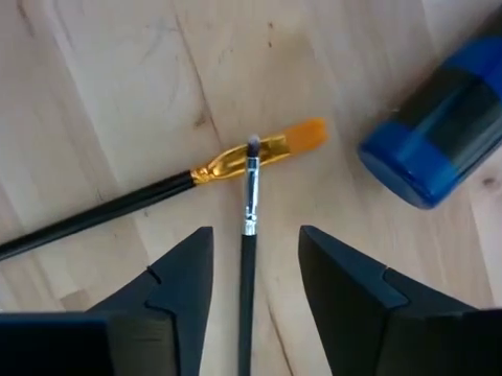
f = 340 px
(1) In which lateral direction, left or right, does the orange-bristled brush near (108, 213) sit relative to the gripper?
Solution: Left
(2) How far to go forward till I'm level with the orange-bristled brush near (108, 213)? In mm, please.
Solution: ~26mm
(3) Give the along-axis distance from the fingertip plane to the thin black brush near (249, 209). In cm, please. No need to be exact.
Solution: ~3cm
